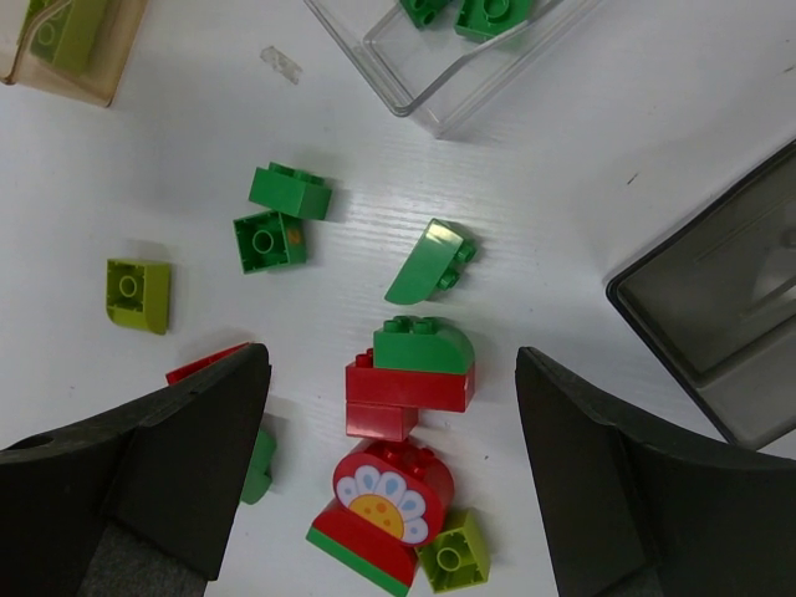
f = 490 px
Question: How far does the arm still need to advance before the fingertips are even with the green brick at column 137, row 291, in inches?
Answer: 4.5

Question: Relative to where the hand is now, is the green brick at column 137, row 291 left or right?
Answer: left

